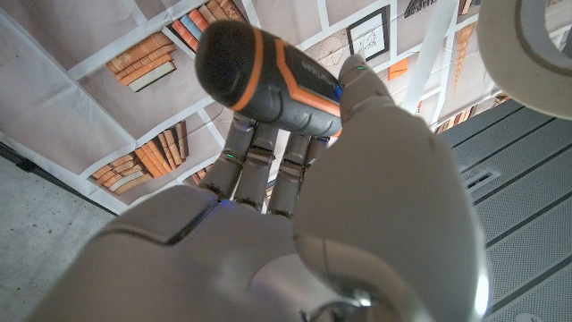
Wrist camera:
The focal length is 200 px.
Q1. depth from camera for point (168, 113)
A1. It's about 0.456 meters away.

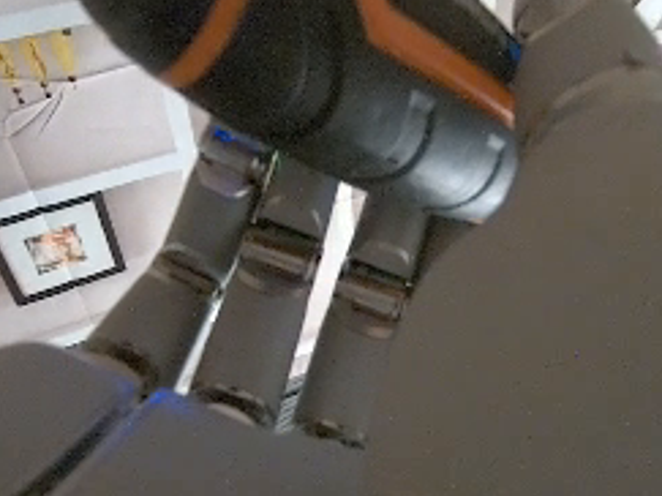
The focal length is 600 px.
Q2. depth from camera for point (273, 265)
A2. It's about 0.127 meters away.

